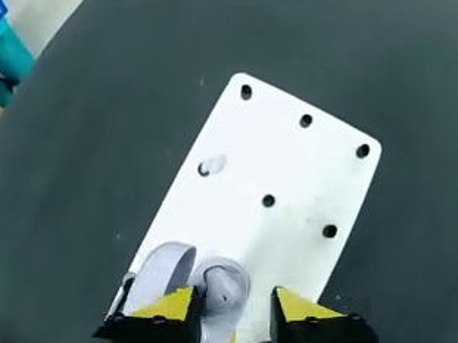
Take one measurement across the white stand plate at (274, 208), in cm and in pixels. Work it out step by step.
True size: about 15.9 cm
Edges: (176, 179), (335, 262)
Size in the image = sqrt((335 - 176)^2 + (262 - 179)^2) = 179 px
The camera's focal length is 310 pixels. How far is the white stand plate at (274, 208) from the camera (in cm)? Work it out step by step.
Distance from the camera = focal length * true size / size in the image = 310 * 15.9 / 179 = 27.5 cm
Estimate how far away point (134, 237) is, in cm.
26.7
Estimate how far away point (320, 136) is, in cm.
27.6
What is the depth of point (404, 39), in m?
0.31
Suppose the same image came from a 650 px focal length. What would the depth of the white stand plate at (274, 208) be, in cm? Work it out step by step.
Distance from the camera = focal length * true size / size in the image = 650 * 15.9 / 179 = 57.7 cm
